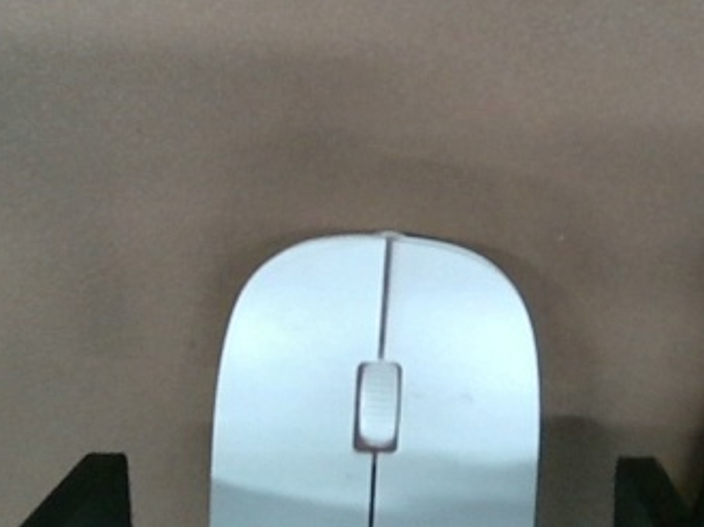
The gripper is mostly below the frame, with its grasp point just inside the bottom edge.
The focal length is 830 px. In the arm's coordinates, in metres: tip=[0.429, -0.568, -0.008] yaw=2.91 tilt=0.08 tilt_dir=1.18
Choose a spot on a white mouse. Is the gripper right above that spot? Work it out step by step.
White mouse: pixel (378, 470)
Spot straight below the gripper: (373, 509)
Gap right in the picture ≈ 0.003 m
Gap up in the picture ≈ 0.021 m
Picture right, in the arm's axes = (cos(yaw), sin(yaw)) = (cos(2.91), sin(2.91)) = (-0.973, 0.230)
Picture up, in the arm's axes = (-sin(yaw), cos(yaw)) = (-0.230, -0.973)
Move = gap right × picture right + gap up × picture up = 0.003 × (-0.973, 0.230) + 0.021 × (-0.230, -0.973) = (-0.008, -0.020) m
New position = tip + move = (0.429, -0.568) + (-0.008, -0.020) = (0.421, -0.588) m
Distance to move = √((-0.008)² + (-0.020)²) = 0.022 m
Lined up (within 0.02 m)? 0.022 ≥ 0.02, so no
